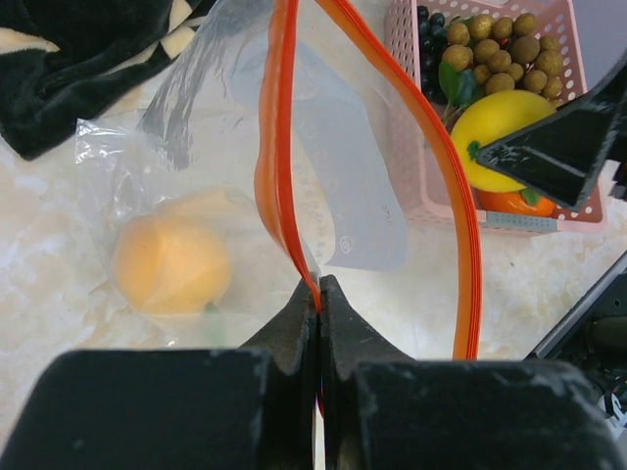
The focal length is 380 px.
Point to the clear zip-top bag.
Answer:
(362, 211)

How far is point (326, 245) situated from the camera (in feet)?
1.27

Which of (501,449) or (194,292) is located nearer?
(501,449)

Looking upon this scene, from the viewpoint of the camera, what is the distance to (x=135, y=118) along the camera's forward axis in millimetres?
360

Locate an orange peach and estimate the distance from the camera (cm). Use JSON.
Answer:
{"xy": [170, 265], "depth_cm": 32.8}

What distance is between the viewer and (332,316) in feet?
0.33

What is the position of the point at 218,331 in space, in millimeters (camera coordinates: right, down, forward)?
(-88, 85, 337)

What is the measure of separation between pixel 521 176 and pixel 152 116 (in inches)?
12.76

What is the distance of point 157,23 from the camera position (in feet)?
1.10

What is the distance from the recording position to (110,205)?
0.34 meters

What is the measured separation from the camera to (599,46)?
1.781ft

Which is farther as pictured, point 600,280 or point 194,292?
point 600,280

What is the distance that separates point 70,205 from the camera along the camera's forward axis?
0.33 metres

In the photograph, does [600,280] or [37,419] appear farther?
[600,280]

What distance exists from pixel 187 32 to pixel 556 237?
0.47 meters

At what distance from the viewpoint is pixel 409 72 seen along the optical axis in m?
0.38

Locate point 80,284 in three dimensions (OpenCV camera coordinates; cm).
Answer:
(-19.9, 4.1, 31.8)

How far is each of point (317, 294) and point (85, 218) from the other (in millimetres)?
290

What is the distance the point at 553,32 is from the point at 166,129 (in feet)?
1.48
